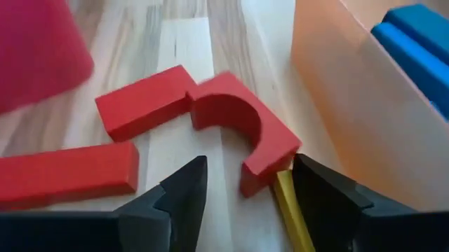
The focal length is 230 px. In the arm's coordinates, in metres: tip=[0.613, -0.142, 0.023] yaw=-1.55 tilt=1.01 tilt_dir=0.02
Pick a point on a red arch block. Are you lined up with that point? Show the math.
Red arch block: pixel (241, 120)
Where the gripper would land if it went straight down: (249, 166)
Error right in the image ≈ -0.002 m
Error up in the image ≈ 0.031 m
Image right, in the arm's axes = (cos(yaw), sin(yaw)) = (cos(-1.55), sin(-1.55)) = (0.021, -1.000)
Image up, in the arm's axes = (-sin(yaw), cos(yaw)) = (1.000, 0.021)
Move = error right · image right + error up · image up = -0.002 · (0.021, -1.000) + 0.031 · (1.000, 0.021) = (0.031, 0.003) m
Goal = tip + move = (0.613, -0.142) + (0.031, 0.003) = (0.644, -0.139) m
Length of the move = √(0.031² + 0.003²) = 0.031 m
Lined up (within 0.02 m)? 0.031 ≥ 0.02, so no
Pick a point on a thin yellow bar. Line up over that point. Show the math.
Thin yellow bar: pixel (291, 209)
Where the gripper would land if it went straight down: (249, 166)
Error right in the image ≈ 0.018 m
Error up in the image ≈ -0.020 m
Image right, in the arm's axes = (cos(yaw), sin(yaw)) = (cos(-1.55), sin(-1.55)) = (0.021, -1.000)
Image up, in the arm's axes = (-sin(yaw), cos(yaw)) = (1.000, 0.021)
Move = error right · image right + error up · image up = 0.018 · (0.021, -1.000) + (-0.020) · (1.000, 0.021) = (-0.020, -0.018) m
Goal = tip + move = (0.613, -0.142) + (-0.020, -0.018) = (0.593, -0.160) m
Length of the move = √((-0.020)² + (-0.018)²) = 0.027 m
Lined up already (within 0.02 m)? 0.027 ≥ 0.02, so no
